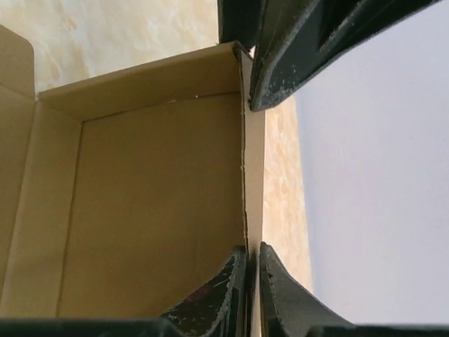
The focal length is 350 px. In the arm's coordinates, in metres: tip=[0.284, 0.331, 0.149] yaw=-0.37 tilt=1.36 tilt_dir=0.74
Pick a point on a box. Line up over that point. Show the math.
Box: at (119, 179)
Spot straight below the gripper: (54, 256)
Error right in the image ≈ 0.004 m
Error up in the image ≈ 0.041 m
Image right, in the arm's axes = (cos(yaw), sin(yaw)) = (cos(-0.37), sin(-0.37)) = (0.932, -0.362)
Image up, in the arm's axes = (-sin(yaw), cos(yaw)) = (0.362, 0.932)
Move = error right × image right + error up × image up = 0.004 × (0.932, -0.362) + 0.041 × (0.362, 0.932) = (0.019, 0.037) m
Goal = tip + move = (0.284, 0.331) + (0.019, 0.037) = (0.303, 0.368) m
Length of the move = √(0.019² + 0.037²) = 0.042 m
Lined up already (within 0.02 m)? 0.042 ≥ 0.02, so no
